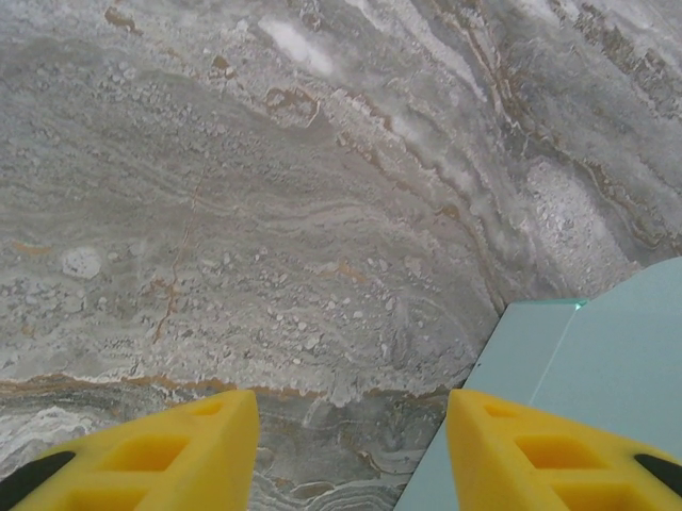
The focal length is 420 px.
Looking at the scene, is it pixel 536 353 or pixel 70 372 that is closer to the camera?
pixel 70 372

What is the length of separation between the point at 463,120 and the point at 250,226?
0.120 m

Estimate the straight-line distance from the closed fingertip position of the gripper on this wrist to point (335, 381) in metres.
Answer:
0.075

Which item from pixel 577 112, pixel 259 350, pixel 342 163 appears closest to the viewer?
pixel 259 350

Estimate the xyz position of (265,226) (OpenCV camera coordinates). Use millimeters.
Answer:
(-30, -11, 158)

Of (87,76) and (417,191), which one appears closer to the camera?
(87,76)

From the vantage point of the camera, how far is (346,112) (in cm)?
17.7

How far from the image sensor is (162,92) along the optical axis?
0.145m

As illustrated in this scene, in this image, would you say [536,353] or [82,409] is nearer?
[82,409]

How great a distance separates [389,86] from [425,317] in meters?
0.105

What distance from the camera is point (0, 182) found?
0.403 ft

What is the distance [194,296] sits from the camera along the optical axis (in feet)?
0.475

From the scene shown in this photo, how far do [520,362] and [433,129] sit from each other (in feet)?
0.367

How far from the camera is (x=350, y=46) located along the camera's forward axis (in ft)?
0.592

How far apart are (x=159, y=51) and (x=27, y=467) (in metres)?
0.135

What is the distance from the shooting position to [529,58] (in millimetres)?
232

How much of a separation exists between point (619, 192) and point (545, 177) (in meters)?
0.070

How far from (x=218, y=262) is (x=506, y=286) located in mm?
142

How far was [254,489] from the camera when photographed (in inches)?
5.86

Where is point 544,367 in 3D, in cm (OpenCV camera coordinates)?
(7.8, 4.4, 16.3)

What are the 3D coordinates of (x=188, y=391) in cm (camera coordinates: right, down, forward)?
(-5.4, 4.6, 14.2)

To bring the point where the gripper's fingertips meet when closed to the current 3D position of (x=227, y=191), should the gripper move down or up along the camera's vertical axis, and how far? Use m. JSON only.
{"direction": "up", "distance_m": 0.059}

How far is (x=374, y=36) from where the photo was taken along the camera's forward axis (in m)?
0.186

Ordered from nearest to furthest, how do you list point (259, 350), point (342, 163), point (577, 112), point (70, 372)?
1. point (70, 372)
2. point (259, 350)
3. point (342, 163)
4. point (577, 112)

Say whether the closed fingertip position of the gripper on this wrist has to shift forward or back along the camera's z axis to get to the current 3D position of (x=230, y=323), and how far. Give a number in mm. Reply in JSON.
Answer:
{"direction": "forward", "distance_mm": 57}

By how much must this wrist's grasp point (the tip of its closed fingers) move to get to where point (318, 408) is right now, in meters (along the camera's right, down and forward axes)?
(-0.012, 0.024, 0.069)

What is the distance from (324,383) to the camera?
0.537ft
